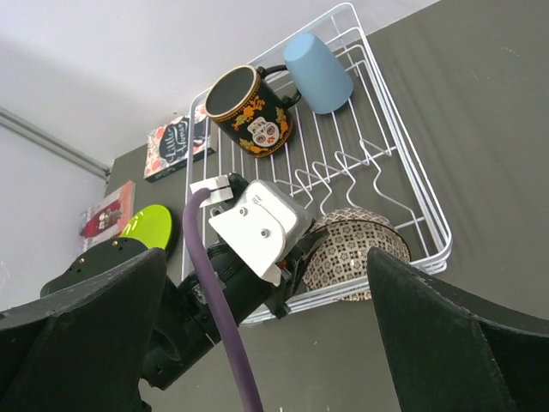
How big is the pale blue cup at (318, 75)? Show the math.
Physical span ~ 12.0 cm
Edge pixels: (293, 39), (340, 107)
Span in pixels = sqrt((340 - 293)**2 + (107 - 39)**2) = 83 px
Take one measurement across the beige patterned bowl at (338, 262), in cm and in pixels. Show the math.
Physical span ~ 6.8 cm
Edge pixels: (339, 209), (360, 277)
Span in pixels = sqrt((360 - 339)**2 + (277 - 209)**2) = 71 px
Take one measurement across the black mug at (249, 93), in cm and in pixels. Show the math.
Physical span ~ 13.9 cm
Edge pixels: (227, 72), (291, 133)
Span in pixels = sqrt((291 - 227)**2 + (133 - 72)**2) = 88 px
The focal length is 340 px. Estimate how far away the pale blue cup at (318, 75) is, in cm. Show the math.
Distance from the camera = focal length * physical span / span in pixels = 340 * 12.0 / 83 = 49.2 cm
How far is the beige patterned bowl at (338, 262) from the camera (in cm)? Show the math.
Distance from the camera = focal length * physical span / span in pixels = 340 * 6.8 / 71 = 32.6 cm
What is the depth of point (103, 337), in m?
0.093
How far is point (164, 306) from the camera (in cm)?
20.9
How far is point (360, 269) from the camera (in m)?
0.312
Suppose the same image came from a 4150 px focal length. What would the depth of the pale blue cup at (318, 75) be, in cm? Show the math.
Distance from the camera = focal length * physical span / span in pixels = 4150 * 12.0 / 83 = 600.0 cm
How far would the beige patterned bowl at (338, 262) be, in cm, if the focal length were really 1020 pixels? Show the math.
Distance from the camera = focal length * physical span / span in pixels = 1020 * 6.8 / 71 = 97.7 cm
